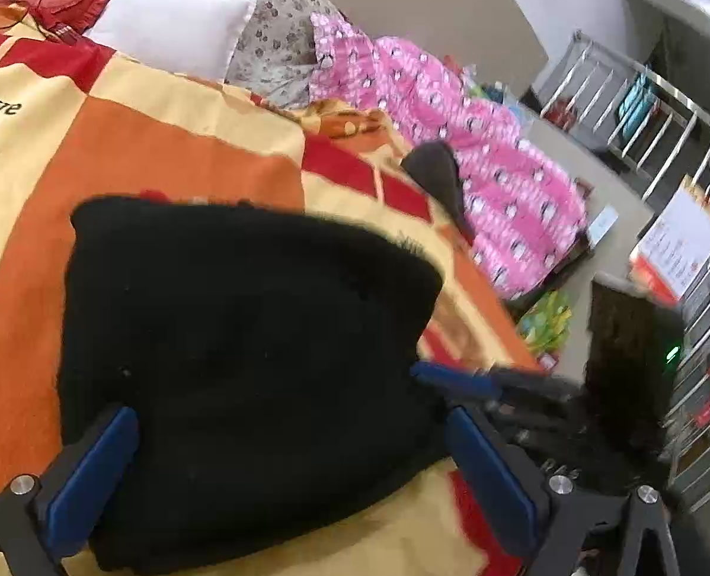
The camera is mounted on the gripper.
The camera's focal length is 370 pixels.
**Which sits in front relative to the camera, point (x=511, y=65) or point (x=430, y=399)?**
Point (x=430, y=399).

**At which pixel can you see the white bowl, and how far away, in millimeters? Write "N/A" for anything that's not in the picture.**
N/A

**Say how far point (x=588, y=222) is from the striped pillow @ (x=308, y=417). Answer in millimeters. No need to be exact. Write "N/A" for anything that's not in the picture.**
N/A

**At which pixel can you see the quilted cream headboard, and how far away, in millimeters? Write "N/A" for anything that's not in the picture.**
N/A

